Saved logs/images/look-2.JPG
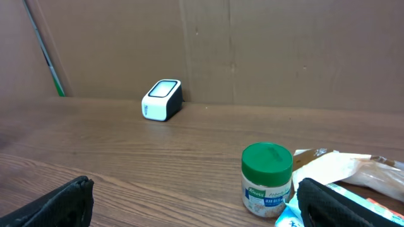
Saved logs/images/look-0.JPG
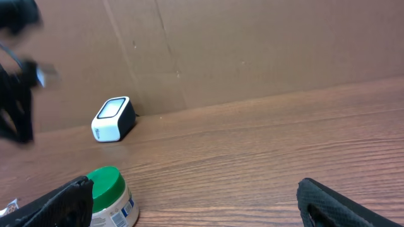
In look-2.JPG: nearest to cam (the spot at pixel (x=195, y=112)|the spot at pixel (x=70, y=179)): spot at pixel (x=70, y=179)
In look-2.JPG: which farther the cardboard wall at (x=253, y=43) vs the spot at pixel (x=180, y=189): cardboard wall at (x=253, y=43)
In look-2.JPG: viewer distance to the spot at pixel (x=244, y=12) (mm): 529
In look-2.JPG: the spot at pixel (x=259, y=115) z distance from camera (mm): 557
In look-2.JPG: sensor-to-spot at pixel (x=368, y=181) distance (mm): 273
